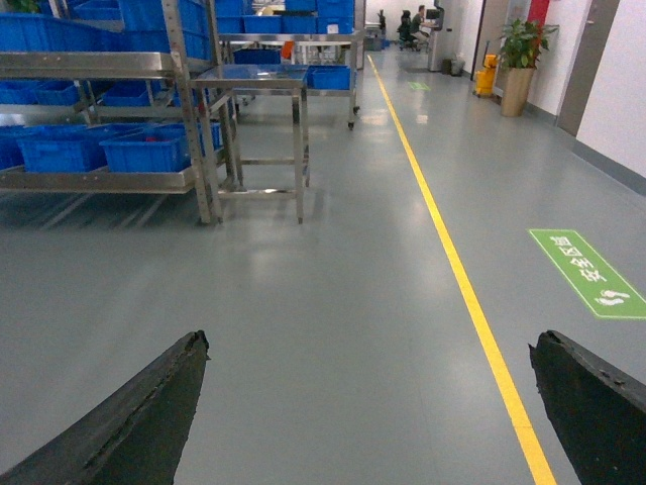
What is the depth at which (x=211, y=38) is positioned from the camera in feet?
7.861

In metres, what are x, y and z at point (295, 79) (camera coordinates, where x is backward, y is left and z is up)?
(-1.959, 0.171, 0.831)

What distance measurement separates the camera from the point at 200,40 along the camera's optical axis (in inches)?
92.94

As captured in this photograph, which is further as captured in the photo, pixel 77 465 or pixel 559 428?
pixel 559 428

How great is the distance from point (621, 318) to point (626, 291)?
231 millimetres

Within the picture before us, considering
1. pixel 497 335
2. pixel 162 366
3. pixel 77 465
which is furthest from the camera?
pixel 497 335

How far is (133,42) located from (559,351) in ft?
8.608

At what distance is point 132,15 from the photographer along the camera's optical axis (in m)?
2.125

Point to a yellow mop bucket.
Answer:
(487,73)

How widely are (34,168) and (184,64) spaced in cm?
96.8

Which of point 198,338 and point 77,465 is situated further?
point 198,338

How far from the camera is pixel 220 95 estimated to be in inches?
92.65

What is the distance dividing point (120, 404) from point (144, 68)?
2.040 m

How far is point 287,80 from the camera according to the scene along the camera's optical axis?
6.387 feet

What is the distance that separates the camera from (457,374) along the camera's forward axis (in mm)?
1387

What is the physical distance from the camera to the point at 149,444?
0.074 metres

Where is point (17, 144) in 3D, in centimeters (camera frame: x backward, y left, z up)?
(-217.2, 168.1, 57.0)

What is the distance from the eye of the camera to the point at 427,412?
4.124ft
